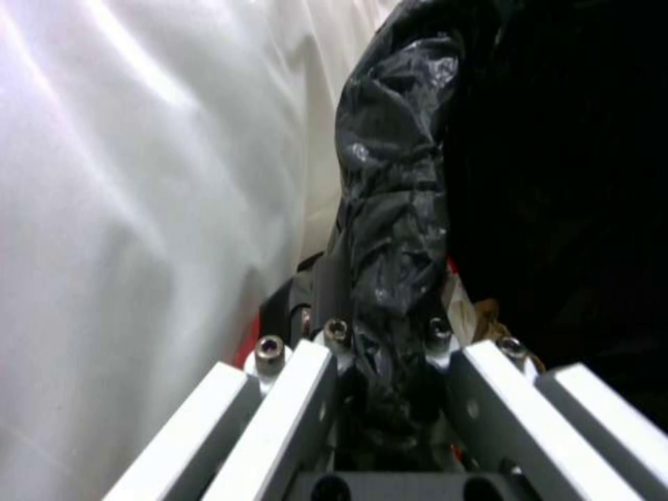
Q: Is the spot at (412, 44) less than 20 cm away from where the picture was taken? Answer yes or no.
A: yes
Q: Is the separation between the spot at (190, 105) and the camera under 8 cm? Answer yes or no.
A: no
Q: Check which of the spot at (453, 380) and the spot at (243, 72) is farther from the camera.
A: The spot at (243, 72) is more distant.
